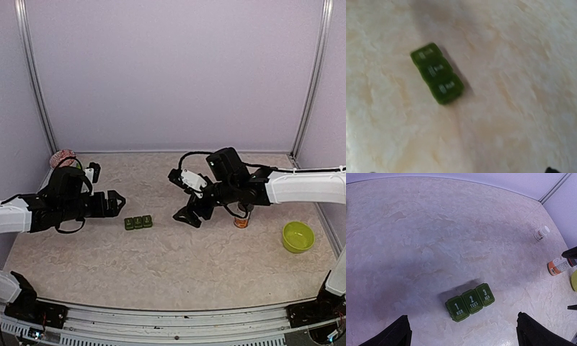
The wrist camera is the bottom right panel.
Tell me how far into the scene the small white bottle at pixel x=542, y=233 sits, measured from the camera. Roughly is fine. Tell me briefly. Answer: I'd say 39 cm.
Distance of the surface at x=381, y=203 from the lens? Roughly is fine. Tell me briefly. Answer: Close to 26 cm.
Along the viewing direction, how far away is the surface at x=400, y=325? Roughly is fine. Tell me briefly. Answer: It's roughly 8 cm from the lens.
